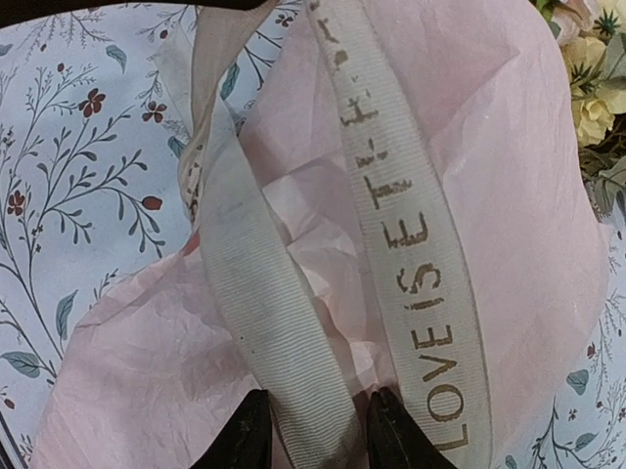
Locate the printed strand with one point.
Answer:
(411, 224)

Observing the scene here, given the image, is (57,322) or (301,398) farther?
(57,322)

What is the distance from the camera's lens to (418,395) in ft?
0.246

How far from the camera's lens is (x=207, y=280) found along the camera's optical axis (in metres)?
0.092

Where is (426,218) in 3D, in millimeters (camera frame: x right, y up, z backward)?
(24, 3, -68)

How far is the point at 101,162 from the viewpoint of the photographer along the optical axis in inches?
6.13

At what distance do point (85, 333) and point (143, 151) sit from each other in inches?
4.17

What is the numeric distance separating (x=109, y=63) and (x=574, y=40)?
292 mm

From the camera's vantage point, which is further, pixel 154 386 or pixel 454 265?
pixel 154 386

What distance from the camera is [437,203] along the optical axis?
0.222 ft

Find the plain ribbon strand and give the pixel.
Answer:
[263, 293]

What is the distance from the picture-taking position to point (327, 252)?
9.3 centimetres

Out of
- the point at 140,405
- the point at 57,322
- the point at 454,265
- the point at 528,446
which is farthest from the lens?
the point at 528,446

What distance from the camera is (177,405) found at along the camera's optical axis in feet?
0.300

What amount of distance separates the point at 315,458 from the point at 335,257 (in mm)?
57

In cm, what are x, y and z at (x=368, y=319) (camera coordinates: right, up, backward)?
(1.5, -2.4, -8.8)

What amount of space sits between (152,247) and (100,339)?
7.0 centimetres

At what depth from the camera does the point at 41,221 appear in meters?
0.144

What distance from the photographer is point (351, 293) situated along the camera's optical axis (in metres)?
0.089
